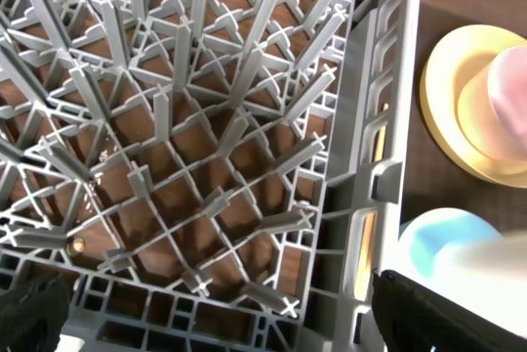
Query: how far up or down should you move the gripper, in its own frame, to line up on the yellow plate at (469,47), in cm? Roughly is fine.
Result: up 5cm
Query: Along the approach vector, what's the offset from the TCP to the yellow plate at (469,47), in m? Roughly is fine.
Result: 0.31m
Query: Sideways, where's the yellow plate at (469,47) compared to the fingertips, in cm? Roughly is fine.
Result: right 28cm
